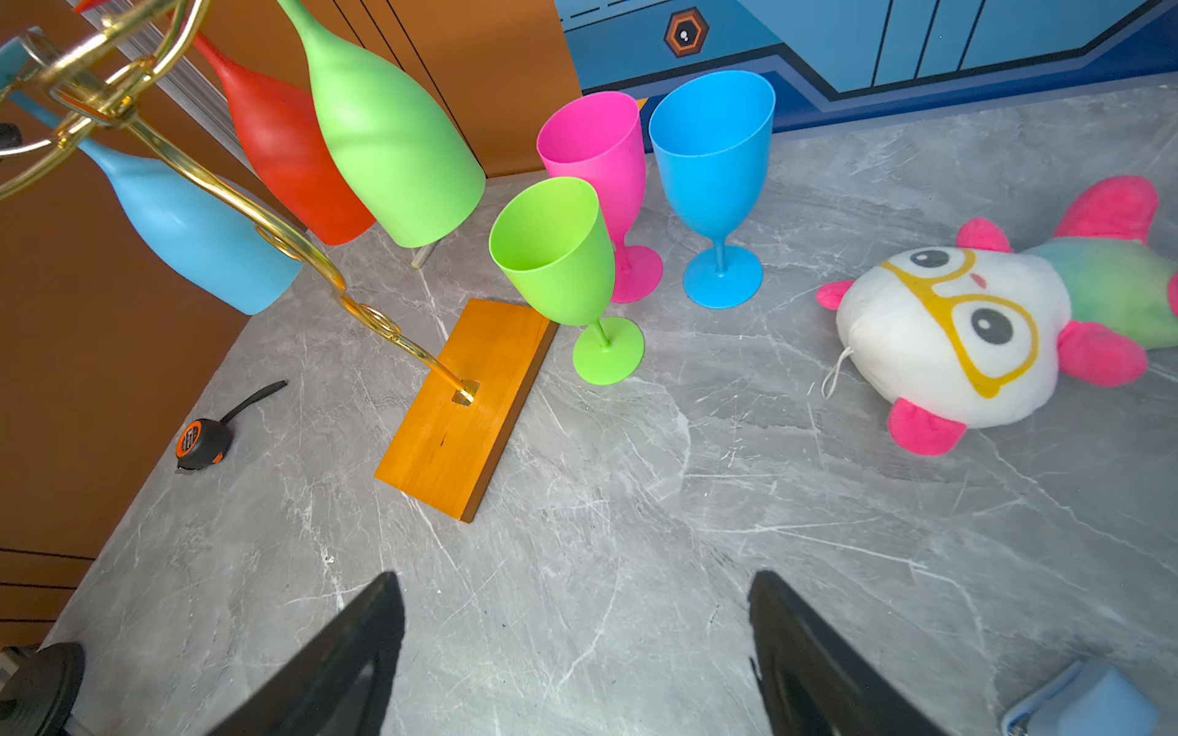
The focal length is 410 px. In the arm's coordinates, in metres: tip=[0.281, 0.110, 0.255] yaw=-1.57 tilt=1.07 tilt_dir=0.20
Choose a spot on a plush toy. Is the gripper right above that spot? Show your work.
Plush toy: pixel (967, 323)
Spot straight below the gripper: (690, 623)
Offset right in the image ~ 0.193 m
Offset up in the image ~ 0.138 m
Image right, in the arm's axes = (cos(yaw), sin(yaw)) = (cos(-1.57), sin(-1.57)) = (0.001, -1.000)
Image up, in the arm's axes = (-sin(yaw), cos(yaw)) = (1.000, 0.001)
Move = offset right * image right + offset up * image up = 0.193 * (0.001, -1.000) + 0.138 * (1.000, 0.001) = (0.138, -0.193) m
Goal = tip + move = (0.281, 0.110) + (0.138, -0.193) = (0.419, -0.083) m
Distance to move = sqrt(0.138**2 + (-0.193)**2) = 0.237 m
Lined up (within 0.02 m)? 0.237 >= 0.02, so no
